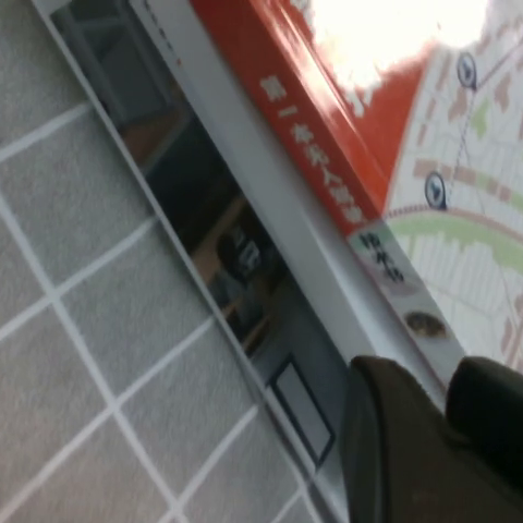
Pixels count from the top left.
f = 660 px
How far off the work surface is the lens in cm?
16.1 cm.

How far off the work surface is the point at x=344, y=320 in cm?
2.8 cm.

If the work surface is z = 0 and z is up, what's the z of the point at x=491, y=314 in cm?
5.4 cm.

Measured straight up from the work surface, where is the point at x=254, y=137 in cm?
3.0 cm.

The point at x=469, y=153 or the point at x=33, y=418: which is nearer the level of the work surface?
The point at x=33, y=418.

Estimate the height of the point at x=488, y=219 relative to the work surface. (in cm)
5.4 cm.

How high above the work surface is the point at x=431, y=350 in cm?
4.3 cm.

